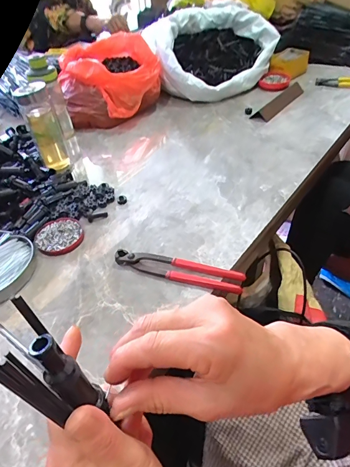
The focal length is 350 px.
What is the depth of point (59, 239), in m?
0.606
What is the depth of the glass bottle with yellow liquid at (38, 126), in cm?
69.8
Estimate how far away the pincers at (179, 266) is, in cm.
53.3
